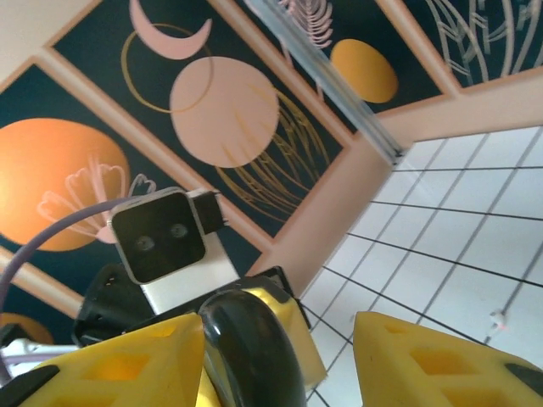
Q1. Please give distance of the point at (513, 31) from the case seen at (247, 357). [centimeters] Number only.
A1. 63.2

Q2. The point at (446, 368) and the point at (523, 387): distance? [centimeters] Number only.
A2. 1.7

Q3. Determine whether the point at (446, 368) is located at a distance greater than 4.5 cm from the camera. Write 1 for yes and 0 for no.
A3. 1

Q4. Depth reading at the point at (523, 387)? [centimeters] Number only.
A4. 5.5

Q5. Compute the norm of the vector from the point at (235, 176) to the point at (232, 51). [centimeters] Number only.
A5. 28.8

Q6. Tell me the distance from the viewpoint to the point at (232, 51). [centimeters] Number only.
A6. 76.8

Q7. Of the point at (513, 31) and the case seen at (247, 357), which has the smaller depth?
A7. case seen at (247, 357)

